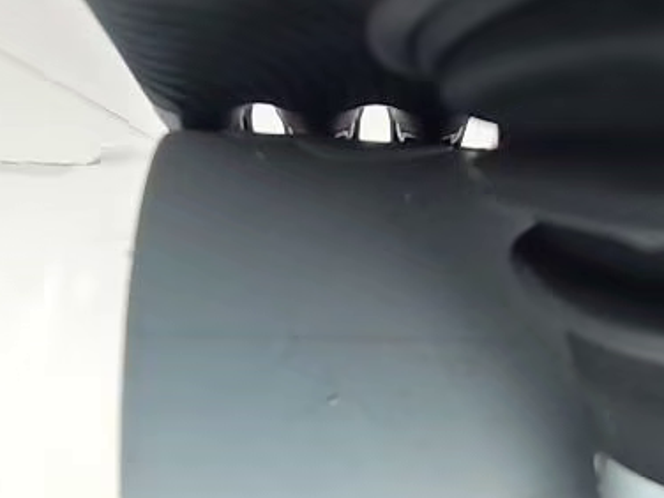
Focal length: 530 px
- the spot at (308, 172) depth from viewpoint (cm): 9
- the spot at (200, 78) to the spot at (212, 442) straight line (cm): 6
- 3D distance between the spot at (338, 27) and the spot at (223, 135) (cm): 3
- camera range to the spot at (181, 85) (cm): 9
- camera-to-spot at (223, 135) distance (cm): 10
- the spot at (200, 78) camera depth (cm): 9
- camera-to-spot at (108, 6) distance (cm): 8
